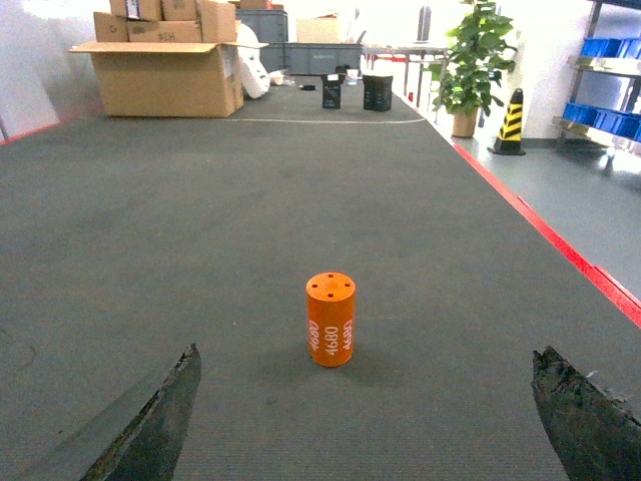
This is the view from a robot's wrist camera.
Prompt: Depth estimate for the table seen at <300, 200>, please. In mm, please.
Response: 755 mm

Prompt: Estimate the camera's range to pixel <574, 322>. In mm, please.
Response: 434 mm

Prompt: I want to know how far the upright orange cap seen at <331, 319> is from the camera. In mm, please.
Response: 348 mm

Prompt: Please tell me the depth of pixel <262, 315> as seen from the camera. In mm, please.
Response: 443 mm

